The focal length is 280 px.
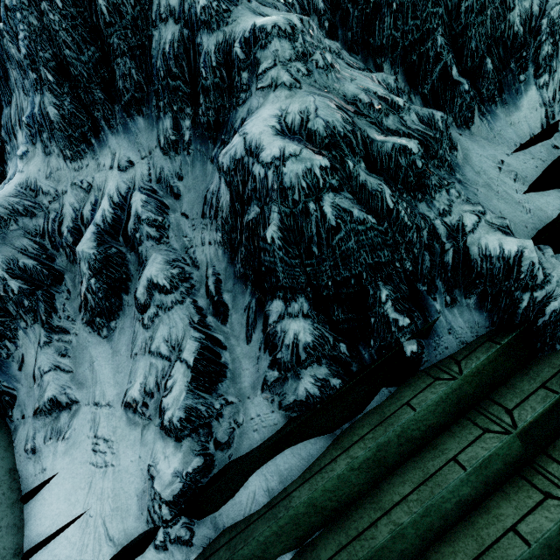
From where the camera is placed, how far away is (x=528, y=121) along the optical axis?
1.53 metres

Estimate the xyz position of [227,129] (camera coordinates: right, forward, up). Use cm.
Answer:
(-23, 125, 68)

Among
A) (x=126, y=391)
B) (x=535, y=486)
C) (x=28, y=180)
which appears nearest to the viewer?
(x=535, y=486)

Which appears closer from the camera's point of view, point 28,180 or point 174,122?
point 174,122

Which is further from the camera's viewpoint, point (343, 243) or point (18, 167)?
point (18, 167)

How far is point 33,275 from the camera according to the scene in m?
1.36

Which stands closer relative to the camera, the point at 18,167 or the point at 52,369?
the point at 52,369

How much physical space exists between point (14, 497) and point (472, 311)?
2.12 m

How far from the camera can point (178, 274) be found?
4.19 ft

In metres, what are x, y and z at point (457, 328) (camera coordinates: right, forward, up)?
(0.74, 1.17, -0.20)

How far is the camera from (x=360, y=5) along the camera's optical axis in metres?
1.39

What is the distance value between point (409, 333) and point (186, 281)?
1.00 metres

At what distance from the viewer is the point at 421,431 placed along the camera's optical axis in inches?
41.1

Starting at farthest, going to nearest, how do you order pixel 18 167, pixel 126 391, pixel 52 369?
1. pixel 18 167
2. pixel 52 369
3. pixel 126 391

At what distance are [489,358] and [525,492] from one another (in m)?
0.42

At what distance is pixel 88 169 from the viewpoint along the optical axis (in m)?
1.47

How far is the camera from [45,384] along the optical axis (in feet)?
4.34

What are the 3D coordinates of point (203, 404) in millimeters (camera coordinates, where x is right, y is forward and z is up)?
(-308, 1127, -502)

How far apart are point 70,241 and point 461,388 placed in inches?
73.6

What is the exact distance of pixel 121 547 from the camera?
41.9 inches

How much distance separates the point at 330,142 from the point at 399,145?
11.3 inches

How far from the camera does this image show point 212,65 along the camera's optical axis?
120cm

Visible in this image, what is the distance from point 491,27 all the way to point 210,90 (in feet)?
4.92
